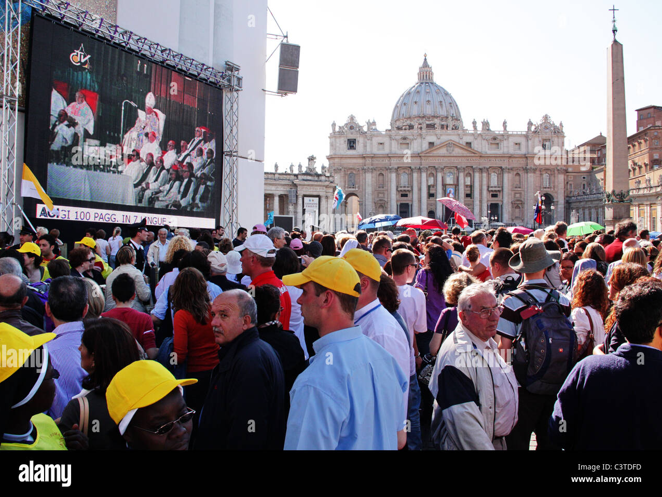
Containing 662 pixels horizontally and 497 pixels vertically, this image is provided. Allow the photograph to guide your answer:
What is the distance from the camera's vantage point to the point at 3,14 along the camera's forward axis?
11367mm

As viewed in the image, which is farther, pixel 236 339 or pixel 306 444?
pixel 236 339

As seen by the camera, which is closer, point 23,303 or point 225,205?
point 23,303

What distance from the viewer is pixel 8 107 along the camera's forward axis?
11297 mm

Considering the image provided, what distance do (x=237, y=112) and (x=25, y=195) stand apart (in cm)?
998

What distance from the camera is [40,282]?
609 centimetres

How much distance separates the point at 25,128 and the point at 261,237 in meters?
9.96

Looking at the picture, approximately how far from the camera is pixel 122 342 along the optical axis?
2874 mm

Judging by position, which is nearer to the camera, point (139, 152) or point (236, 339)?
point (236, 339)

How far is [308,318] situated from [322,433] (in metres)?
0.58

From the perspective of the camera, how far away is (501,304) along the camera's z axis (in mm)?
4155

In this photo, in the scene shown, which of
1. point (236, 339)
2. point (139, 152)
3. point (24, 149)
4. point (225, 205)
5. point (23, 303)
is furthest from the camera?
point (225, 205)

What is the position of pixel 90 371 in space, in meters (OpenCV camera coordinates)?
(-1.34, 0.68, 2.82)

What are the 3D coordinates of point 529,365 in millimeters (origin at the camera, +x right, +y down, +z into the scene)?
(1522, 897, 3890)

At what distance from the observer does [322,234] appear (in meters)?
11.5

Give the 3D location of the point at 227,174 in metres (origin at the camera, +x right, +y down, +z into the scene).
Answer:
(-4.12, -2.93, 20.19)

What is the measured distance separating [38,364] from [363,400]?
151 centimetres

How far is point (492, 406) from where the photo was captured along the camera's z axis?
306 centimetres

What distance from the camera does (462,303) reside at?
3293 millimetres

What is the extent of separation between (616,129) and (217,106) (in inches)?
566

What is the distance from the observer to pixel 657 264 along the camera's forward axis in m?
5.82

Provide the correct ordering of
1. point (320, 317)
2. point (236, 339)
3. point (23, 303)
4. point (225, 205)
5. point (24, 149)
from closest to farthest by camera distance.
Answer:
point (320, 317)
point (236, 339)
point (23, 303)
point (24, 149)
point (225, 205)

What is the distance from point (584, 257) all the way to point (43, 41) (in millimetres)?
12719
